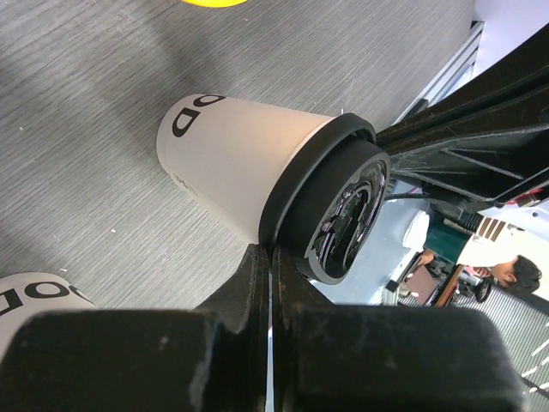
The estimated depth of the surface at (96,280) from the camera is 8.5in.
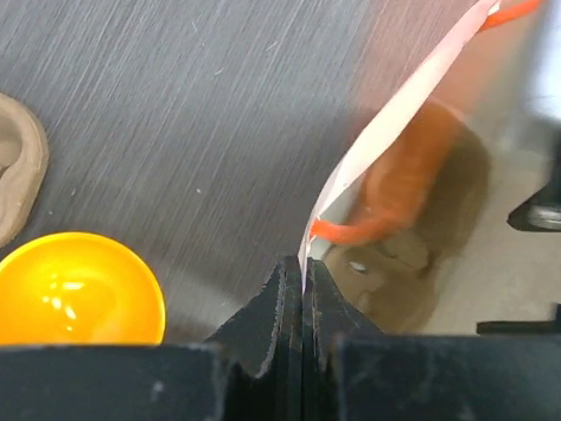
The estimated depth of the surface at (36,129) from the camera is 11.7in.
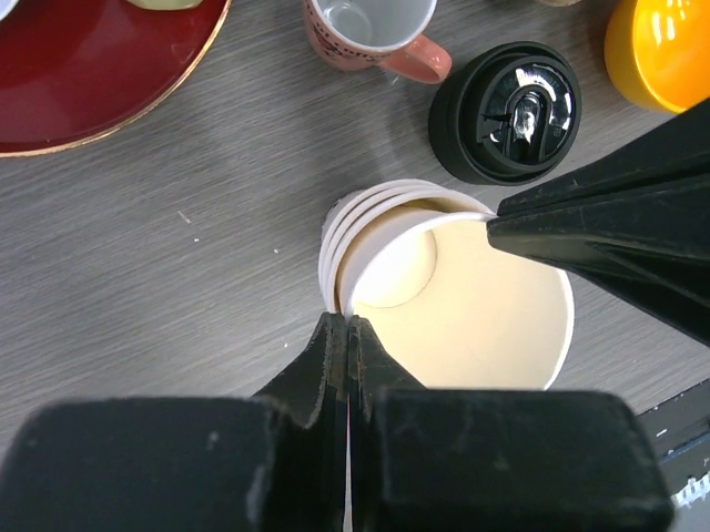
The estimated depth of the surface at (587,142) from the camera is 14.0in.
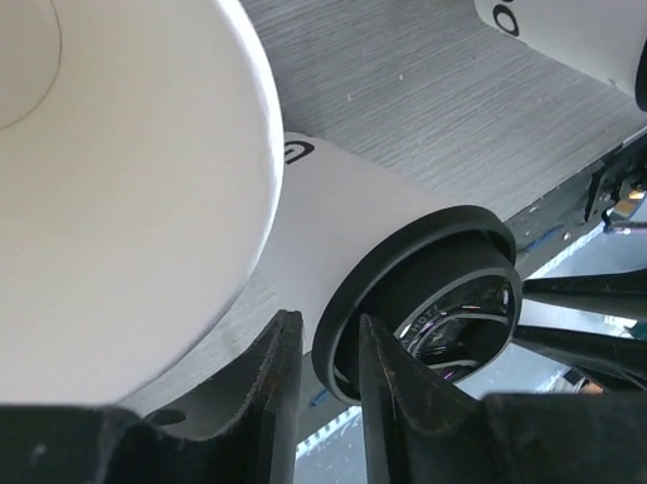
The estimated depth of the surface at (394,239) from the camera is 6.2in.
